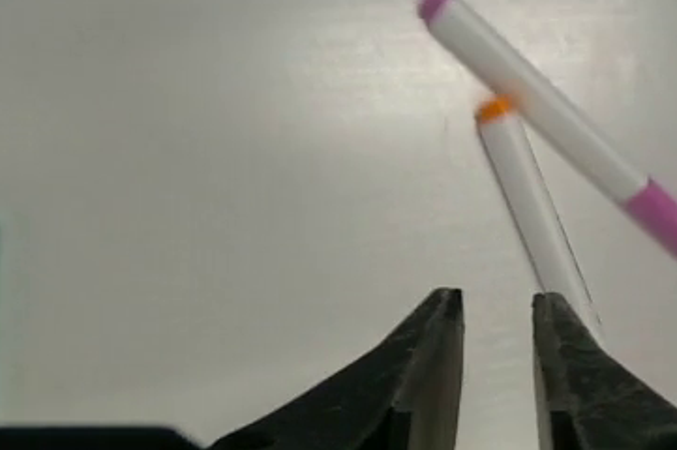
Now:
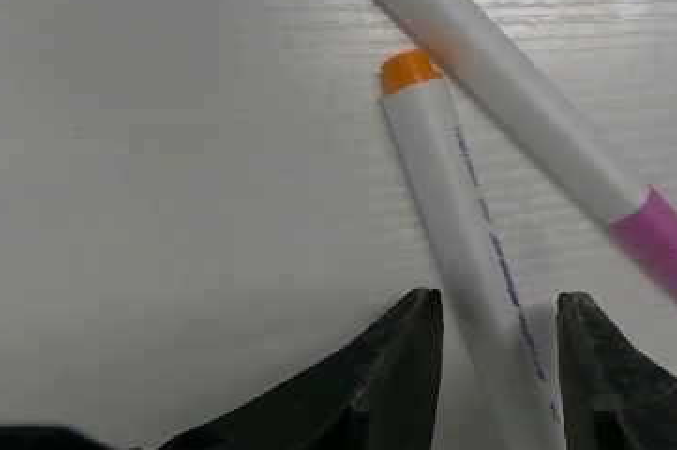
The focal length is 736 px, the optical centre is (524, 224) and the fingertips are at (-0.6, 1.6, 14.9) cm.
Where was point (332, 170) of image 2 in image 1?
[451, 174]
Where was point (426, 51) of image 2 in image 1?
[505, 98]
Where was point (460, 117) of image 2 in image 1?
[528, 137]
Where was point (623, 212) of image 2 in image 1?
[632, 192]
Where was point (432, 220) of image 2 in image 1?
[516, 204]
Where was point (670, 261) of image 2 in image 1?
[663, 223]
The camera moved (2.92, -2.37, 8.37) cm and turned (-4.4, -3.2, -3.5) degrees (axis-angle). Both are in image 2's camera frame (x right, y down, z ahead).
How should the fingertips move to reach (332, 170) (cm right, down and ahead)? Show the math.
Match in image 1: (451, 174)
Lens distortion: small
With the camera's turn undone = (451, 174) rotated by (4.4, 3.2, 3.5) degrees = (497, 114)
Disparity in x = 497 - 332 = 165 px
Pixels from centre = 497 - 524 = -27 px
Depth = (focal length × move right - pixels from centre × move ahead) / disparity = (736 × 2.92 - (-27) × 8.37) / 165 = (2149.12 - (-225.99)) / 165 = 2375.11 / 165 = 14.4 cm
Right of the camera = (x - centre x) × depth / focal length = (332 - 524) × 14.4 / 736 = -3.8 cm
Down from the camera = (y - centre y) × depth / focal length = (170 - 224) × 14.4 / 736 = -1.1 cm
From the fingertips = (right, down, depth) - fingertips = (-3.8, -1.1, 14.4) - (-0.6, 1.6, 14.9) = (-3.2, -2.7, -0.5) cm
Between the fingers? no
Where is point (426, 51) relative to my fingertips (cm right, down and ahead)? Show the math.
Match in image 1: (505, 98)
Lens distortion: small
With the camera's turn undone = (505, 98) rotated by (4.4, 3.2, 3.5) degrees = (556, 39)
Disparity in x = 556 - 426 = 130 px
Pixels from centre = 556 - 524 = 32 px
Depth = (focal length × move right - pixels from centre × move ahead) / disparity = (736 × 2.92 - 32 × 8.37) / 130 = (2149.12 - 267.84) / 130 = 1881.28 / 130 = 14.5 cm
Right of the camera = (x - centre x) × depth / focal length = (426 - 524) × 14.5 / 736 = -1.9 cm
Down from the camera = (y - centre y) × depth / focal length = (51 - 224) × 14.5 / 736 = -3.4 cm
From the fingertips = (right, down, depth) - fingertips = (-1.9, -3.4, 14.5) - (-0.6, 1.6, 14.9) = (-1.3, -5.0, -0.4) cm
Between the fingers? no
